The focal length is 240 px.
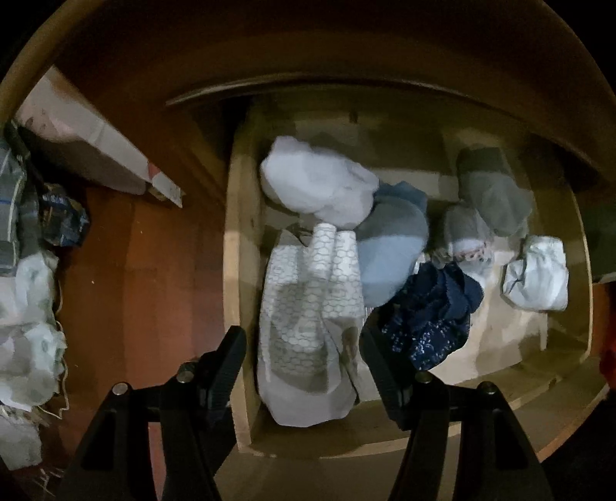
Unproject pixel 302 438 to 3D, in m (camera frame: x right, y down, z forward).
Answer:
(-0.002, 0.109, 0.121)

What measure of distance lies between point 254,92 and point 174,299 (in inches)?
19.19

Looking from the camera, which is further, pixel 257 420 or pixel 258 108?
pixel 258 108

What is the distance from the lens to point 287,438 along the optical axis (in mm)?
120

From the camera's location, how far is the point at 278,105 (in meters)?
0.192

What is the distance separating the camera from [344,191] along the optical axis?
15.6cm

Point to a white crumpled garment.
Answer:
(539, 274)

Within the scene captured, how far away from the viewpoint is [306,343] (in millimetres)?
119

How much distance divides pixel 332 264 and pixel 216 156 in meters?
0.106

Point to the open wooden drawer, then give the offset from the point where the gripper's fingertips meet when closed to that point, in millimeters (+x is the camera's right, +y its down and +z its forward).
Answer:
(235, 270), offset (-37, -32, -7)

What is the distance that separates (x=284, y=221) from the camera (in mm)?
193

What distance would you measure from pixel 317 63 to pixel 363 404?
0.215 m

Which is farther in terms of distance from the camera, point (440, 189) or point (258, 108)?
point (440, 189)

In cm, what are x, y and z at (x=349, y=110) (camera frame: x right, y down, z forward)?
(4.6, -15.9, 20.2)

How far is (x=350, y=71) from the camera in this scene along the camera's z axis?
71 millimetres

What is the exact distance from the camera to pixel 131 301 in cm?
47.1

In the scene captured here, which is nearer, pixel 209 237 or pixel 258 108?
pixel 258 108

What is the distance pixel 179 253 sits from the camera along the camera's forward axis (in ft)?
1.579

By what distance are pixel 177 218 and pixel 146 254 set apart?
0.403ft
